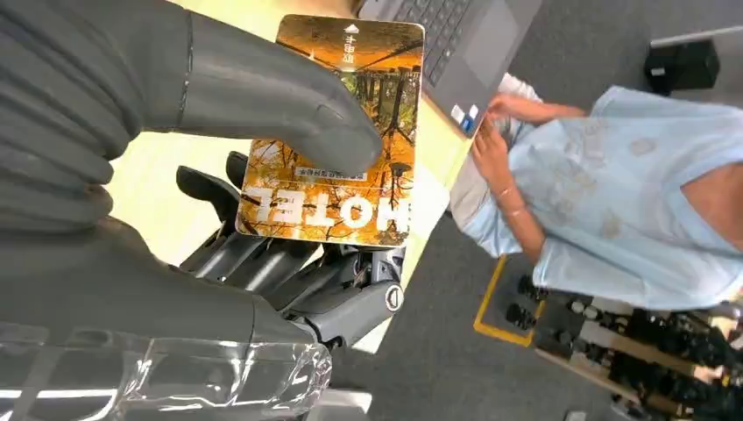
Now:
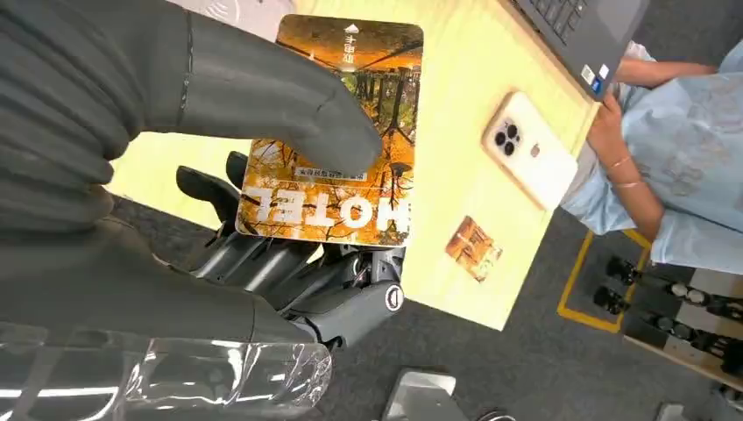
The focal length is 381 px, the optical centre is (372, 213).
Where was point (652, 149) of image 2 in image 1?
[534, 180]
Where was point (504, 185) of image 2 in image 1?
hidden
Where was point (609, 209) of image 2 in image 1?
[500, 234]
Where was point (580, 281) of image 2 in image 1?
[495, 298]
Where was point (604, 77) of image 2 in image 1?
[473, 117]
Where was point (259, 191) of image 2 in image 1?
moved
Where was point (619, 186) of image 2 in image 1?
[508, 213]
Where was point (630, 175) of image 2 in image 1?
[516, 204]
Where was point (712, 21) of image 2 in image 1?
[607, 68]
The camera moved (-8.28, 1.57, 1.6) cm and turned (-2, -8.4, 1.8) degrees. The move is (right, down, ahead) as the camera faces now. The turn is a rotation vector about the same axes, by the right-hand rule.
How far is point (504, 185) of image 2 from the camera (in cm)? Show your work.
Match in image 1: hidden, so can't triangulate
Depth ≈ 47.1 cm
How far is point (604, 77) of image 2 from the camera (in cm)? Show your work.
Match in image 1: (473, 117)
Lens distortion: small
Corrected for the turn = (473, 117) rotated by (2, 8.4, -1.8) degrees = (533, 93)
Shift in x = 533 - 604 = -71 px
Pixels from centre = 533 - 372 = 161 px
Depth = (focal length · move right - pixels from centre · move ahead) / shift = (381 · (-8.28) - 161 · 1.6) / (-71) = (-3154.68 - 257.6) / (-71) = -3412.28 / (-71) = 48.1 cm
